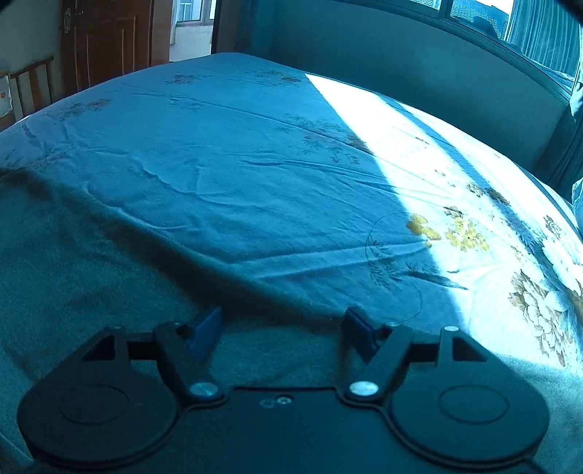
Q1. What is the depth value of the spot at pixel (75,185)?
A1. around 0.226 m

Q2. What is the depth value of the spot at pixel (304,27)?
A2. around 1.011 m

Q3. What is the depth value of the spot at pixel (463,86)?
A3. around 0.851 m

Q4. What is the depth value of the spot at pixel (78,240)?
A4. around 0.172 m

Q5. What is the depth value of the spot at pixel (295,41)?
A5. around 1.070 m

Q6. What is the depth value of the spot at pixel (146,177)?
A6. around 0.243 m

